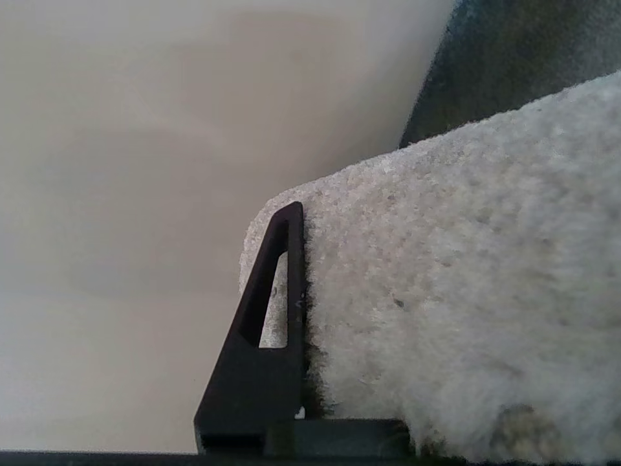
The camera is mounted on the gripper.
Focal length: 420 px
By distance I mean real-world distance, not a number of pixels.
- the spot at <195, 68> to the spot at <7, 419> dist: 12.3 in
- distance the spot at <229, 224> to the spot at <374, 83>: 3.9 in
- closest between the spot at <105, 340> and the spot at <374, 83>: The spot at <374, 83>
